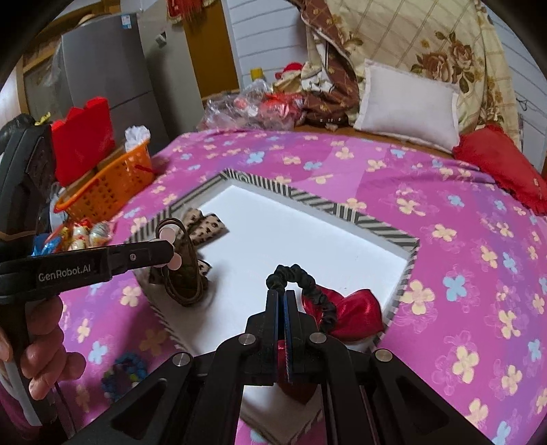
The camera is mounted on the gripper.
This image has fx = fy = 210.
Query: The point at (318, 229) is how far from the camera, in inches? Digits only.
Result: 10.6
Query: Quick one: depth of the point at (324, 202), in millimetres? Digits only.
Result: 257
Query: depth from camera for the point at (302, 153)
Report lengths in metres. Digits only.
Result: 0.459
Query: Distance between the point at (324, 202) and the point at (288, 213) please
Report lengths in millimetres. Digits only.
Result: 61
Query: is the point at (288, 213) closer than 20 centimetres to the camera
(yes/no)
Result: No.
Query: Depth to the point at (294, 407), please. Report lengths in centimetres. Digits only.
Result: 13.4
